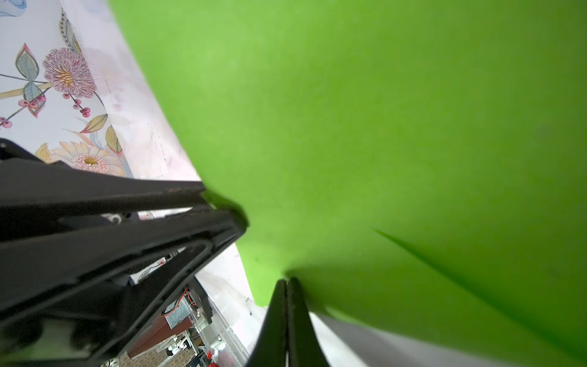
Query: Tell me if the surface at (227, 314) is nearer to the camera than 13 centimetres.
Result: No
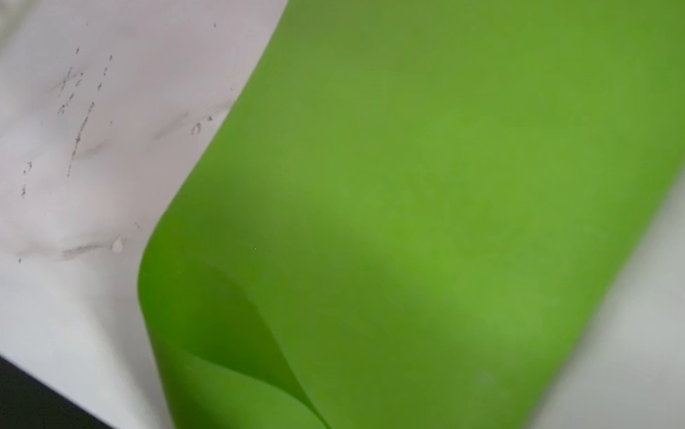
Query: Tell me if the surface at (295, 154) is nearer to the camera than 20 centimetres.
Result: Yes
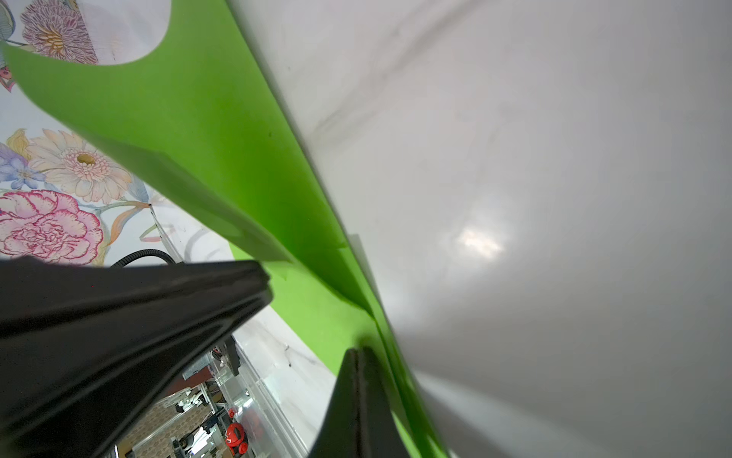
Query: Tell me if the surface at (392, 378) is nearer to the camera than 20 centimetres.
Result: Yes
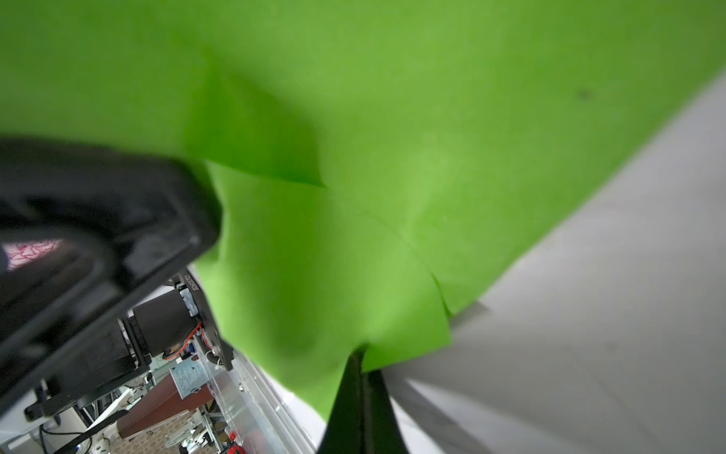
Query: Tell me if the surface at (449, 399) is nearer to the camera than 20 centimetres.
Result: Yes
